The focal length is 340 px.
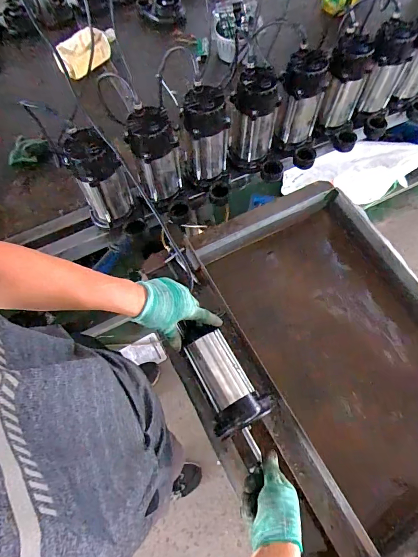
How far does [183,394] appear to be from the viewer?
1432 mm

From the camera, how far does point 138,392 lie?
1.769 ft

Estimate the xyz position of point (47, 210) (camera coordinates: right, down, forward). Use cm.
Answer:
(-42.1, -17.9, 89.6)

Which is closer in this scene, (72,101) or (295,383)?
(295,383)

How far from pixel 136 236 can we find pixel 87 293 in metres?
0.329

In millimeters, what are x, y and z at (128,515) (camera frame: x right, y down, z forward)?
(-86, 254, 369)

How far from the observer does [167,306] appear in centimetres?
58.3

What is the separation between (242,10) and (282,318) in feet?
3.196

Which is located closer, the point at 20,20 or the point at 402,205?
the point at 20,20

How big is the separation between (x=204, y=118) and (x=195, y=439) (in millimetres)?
1173

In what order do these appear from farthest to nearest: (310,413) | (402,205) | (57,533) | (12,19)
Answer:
(402,205) > (12,19) > (310,413) > (57,533)

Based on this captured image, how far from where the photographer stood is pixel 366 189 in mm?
1372

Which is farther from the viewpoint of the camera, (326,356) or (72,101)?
(72,101)

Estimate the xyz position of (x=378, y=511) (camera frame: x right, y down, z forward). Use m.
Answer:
(0.358, 0.493, 0.727)

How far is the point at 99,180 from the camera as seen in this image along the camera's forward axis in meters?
0.697

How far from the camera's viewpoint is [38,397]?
0.321 m

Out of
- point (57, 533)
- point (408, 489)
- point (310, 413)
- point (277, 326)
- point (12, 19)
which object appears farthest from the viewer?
point (12, 19)

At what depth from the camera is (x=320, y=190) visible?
2.998 feet

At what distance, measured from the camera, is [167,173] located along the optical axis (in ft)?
2.567

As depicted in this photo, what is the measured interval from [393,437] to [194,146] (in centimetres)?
80.5

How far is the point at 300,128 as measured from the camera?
0.880 metres

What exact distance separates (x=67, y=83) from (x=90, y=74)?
0.078 metres

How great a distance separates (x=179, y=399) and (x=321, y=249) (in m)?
0.865
